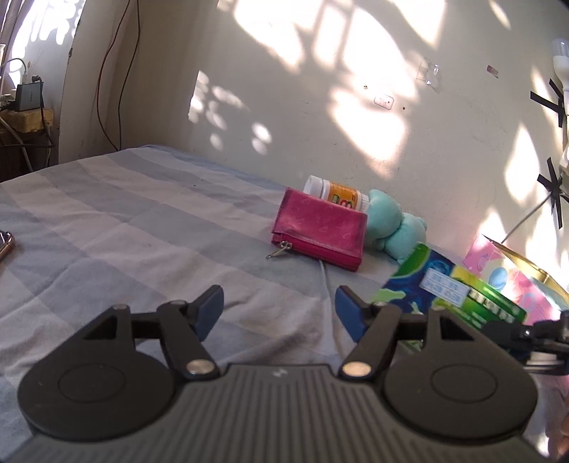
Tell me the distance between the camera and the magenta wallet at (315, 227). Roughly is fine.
28 cm
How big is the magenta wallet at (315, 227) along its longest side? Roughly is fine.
10 cm
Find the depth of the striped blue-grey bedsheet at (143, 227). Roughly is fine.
24 cm
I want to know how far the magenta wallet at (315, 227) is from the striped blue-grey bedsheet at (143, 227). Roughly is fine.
18 cm
